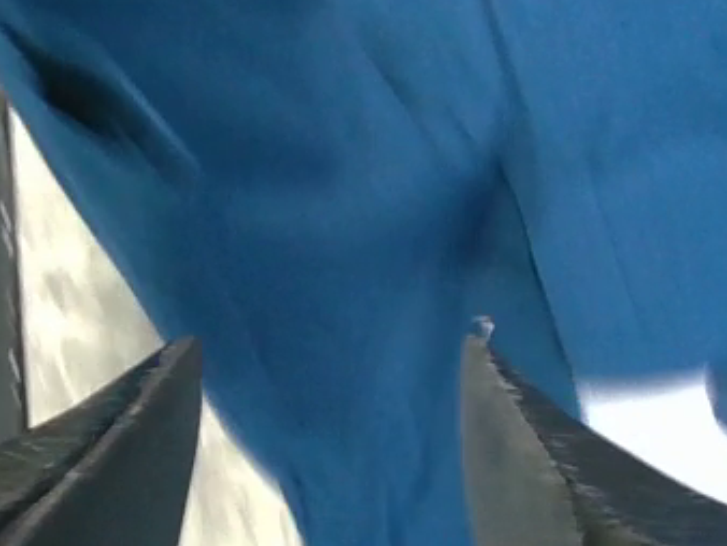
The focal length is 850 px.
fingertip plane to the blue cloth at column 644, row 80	137mm
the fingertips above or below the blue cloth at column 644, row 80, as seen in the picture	below
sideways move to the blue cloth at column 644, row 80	97mm right
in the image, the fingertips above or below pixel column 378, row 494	above
